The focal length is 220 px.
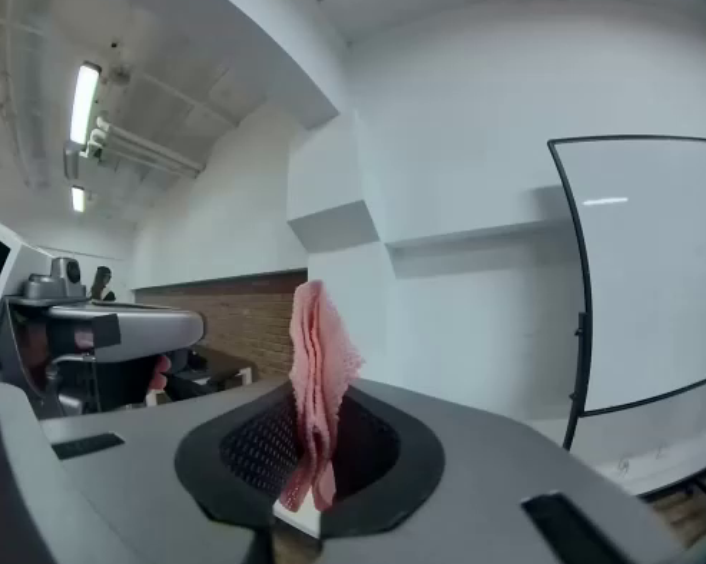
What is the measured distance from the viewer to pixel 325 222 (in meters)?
0.93

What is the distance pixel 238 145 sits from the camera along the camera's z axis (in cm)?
167.1

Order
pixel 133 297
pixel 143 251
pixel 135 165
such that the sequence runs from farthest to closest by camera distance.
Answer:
pixel 133 297 > pixel 143 251 > pixel 135 165

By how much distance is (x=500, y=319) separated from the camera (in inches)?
33.75

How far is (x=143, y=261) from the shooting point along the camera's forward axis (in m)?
2.83

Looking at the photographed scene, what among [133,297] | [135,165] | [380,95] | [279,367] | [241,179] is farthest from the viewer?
[133,297]

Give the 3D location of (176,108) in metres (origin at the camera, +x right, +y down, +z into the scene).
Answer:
(-1.751, -1.768, 1.359)

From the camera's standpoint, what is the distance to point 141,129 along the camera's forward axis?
1.42 meters

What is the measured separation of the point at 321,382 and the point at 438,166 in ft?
3.33

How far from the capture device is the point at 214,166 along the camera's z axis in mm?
1849

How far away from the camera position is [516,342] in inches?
32.20

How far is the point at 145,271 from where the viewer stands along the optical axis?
8.986ft

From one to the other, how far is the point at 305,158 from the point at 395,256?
0.68 m

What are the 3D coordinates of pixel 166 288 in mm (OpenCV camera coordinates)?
(-2629, 138, 2428)

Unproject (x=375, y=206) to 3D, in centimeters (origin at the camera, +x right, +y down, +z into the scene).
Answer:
(10.3, -32.3, 90.3)

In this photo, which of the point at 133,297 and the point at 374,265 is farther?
the point at 133,297

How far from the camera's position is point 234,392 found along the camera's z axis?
0.275 ft

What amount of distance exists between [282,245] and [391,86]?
1.16 m

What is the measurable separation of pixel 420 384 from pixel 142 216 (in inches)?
220.19

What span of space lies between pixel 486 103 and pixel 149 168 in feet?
12.71

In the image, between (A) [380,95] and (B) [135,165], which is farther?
(B) [135,165]

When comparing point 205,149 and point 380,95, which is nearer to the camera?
point 380,95

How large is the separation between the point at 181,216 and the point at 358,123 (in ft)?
8.15
